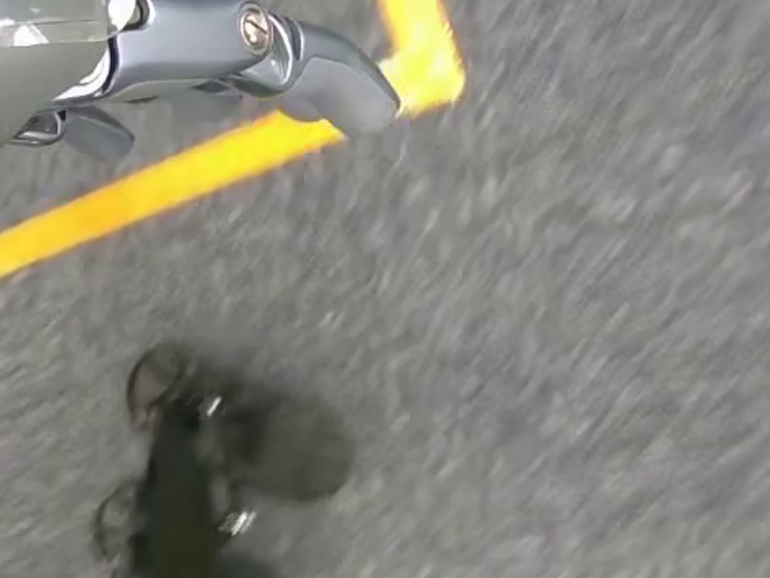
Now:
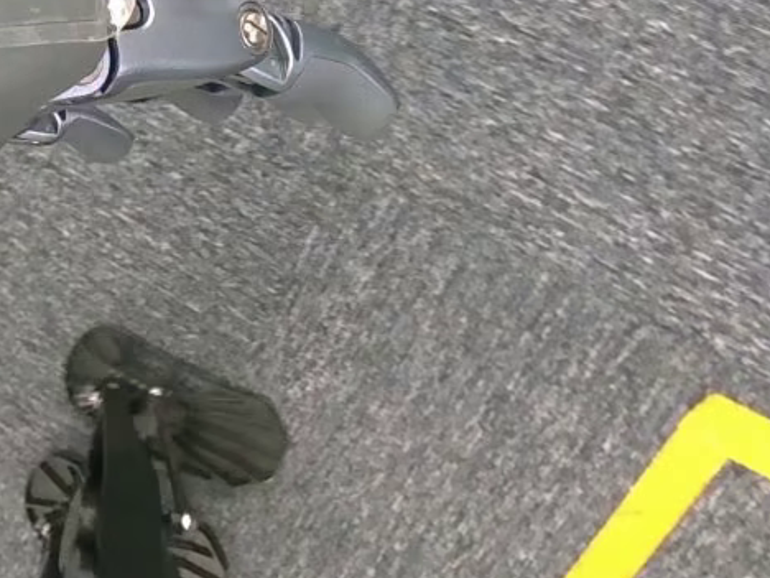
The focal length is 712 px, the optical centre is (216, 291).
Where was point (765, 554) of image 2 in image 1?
out of view
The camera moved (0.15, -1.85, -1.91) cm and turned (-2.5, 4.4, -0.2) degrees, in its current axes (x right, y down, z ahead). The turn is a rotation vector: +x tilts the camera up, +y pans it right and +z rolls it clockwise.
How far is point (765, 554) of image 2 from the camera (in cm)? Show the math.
In image 1: out of view, so can't triangulate
Depth by eye ≈ 37.4 cm
